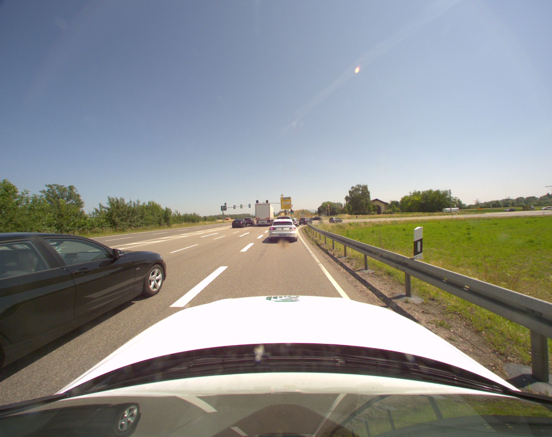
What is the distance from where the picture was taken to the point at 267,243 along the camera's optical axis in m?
12.0

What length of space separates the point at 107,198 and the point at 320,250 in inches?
1216

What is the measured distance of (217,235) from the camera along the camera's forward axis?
19190mm

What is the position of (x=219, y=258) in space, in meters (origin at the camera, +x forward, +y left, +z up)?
(7.89, 2.29, -1.56)

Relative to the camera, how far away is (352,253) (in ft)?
25.8

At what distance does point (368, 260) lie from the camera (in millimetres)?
6932

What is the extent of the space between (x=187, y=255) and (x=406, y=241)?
914 inches

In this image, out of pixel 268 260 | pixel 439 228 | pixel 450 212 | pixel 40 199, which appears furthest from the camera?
pixel 450 212

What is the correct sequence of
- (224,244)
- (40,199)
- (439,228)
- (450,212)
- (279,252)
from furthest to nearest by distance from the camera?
1. (450,212)
2. (439,228)
3. (40,199)
4. (224,244)
5. (279,252)

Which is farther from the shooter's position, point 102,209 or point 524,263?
point 102,209

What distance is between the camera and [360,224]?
46.9 meters

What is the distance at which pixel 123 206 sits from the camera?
28.4 m

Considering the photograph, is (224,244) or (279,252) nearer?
(279,252)

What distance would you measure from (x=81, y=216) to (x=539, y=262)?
128ft

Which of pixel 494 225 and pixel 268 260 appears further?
pixel 494 225

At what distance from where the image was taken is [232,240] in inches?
563

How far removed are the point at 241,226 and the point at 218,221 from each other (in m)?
40.4

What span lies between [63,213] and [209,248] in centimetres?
2157

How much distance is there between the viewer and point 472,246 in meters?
19.2

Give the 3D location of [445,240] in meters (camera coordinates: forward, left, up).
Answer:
(23.57, -18.95, -2.57)

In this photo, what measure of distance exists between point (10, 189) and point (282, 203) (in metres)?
41.9

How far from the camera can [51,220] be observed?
1997cm

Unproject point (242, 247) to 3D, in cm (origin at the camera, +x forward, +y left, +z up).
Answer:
(1078, 196, -156)
